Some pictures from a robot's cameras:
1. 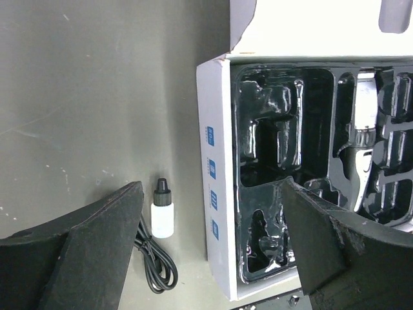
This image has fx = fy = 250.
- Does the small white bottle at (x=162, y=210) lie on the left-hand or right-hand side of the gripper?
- Left.
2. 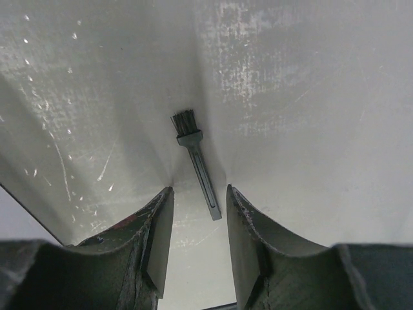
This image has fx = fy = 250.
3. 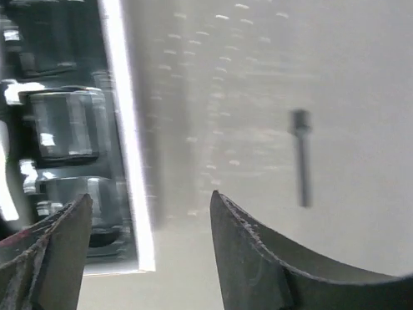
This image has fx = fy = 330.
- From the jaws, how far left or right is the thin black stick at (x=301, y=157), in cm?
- 11.9 centimeters to the right.
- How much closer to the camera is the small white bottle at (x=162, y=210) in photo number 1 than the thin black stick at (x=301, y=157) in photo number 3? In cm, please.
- 3.8 centimeters.
